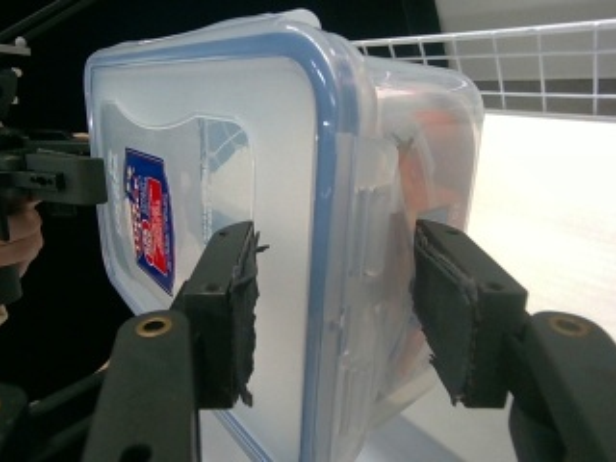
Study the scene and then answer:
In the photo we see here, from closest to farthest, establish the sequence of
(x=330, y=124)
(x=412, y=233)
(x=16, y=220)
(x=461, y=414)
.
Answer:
(x=330, y=124) → (x=412, y=233) → (x=16, y=220) → (x=461, y=414)

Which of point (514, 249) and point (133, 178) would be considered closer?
point (133, 178)

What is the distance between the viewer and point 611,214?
399mm

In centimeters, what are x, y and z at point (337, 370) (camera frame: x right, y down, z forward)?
(0.7, 3.2, 9.6)

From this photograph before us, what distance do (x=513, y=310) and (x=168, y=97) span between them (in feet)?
0.490

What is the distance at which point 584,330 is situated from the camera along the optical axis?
65mm

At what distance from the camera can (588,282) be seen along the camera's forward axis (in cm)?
36.6

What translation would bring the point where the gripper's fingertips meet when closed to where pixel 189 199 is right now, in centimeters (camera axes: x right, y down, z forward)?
(-5.5, -1.9, 5.8)

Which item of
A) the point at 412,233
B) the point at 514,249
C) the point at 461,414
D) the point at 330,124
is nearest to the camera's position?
the point at 330,124

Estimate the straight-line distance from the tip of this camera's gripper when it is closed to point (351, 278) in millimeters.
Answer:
21

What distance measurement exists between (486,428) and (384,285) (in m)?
0.282

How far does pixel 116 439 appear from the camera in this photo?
4.5 centimetres

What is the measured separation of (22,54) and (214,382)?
0.959 ft

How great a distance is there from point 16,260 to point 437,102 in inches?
11.38

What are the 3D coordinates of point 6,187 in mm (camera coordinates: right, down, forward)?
(-148, -21, 201)

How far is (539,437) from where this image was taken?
6.3 centimetres

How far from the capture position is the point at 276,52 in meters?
0.092

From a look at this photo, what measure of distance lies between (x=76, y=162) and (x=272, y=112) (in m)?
0.148

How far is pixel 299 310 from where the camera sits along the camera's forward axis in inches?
3.92

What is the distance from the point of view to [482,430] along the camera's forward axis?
0.317 metres

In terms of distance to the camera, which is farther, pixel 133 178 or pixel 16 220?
pixel 16 220

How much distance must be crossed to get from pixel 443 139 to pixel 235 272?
0.074 metres

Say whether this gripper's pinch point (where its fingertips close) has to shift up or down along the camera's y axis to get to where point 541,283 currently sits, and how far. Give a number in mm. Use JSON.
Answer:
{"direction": "down", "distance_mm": 41}

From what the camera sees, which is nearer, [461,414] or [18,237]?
[18,237]

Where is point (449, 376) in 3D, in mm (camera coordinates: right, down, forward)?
(27, 28, 81)

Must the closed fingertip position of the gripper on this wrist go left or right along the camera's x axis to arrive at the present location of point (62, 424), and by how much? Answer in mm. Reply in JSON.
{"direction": "left", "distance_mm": 41}

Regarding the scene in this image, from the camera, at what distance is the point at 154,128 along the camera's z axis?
18.5cm
